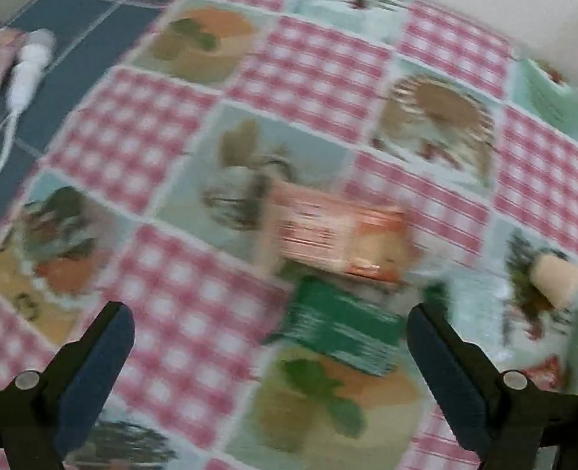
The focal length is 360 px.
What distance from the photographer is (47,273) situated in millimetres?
235

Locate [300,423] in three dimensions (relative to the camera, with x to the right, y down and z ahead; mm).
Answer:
(9, 123, 210)

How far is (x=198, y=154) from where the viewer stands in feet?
0.894

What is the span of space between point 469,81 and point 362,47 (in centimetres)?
11.3

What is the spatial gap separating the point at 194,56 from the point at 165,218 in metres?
0.169

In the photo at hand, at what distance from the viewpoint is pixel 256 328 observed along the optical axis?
0.231 meters

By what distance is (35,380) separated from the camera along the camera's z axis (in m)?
0.064

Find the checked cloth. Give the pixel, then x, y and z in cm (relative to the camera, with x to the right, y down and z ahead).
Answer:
(309, 64), at (2.1, -15.7, 30.5)

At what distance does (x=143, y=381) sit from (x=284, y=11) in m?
0.362

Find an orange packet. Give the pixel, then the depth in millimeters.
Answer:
(336,233), 216 millimeters

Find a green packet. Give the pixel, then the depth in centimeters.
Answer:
[342,328], 20.8 centimeters

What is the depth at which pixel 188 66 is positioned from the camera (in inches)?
11.96

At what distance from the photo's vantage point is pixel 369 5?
1.022ft

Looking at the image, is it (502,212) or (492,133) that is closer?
(502,212)

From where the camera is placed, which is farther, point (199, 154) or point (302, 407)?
point (199, 154)

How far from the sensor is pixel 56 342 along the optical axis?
21.8 cm

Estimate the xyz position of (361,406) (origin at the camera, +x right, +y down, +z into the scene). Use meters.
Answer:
(0.049, 0.114, 0.215)

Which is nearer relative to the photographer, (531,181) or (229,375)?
(229,375)

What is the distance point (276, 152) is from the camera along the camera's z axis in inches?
10.78

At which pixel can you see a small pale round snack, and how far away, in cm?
(558, 282), 21.3 cm

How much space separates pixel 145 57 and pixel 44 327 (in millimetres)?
271
